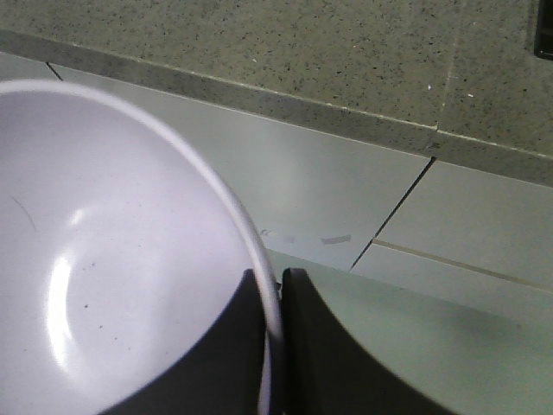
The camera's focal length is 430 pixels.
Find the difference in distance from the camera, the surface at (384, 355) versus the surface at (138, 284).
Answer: 0.855 metres.
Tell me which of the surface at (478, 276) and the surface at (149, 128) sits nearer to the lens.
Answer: The surface at (149, 128).
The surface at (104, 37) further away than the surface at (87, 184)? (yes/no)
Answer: Yes.
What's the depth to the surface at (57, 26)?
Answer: 0.391 metres.
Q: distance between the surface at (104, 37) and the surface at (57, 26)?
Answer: 0.048 metres.
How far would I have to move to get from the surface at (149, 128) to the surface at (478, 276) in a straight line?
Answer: 0.742 metres.
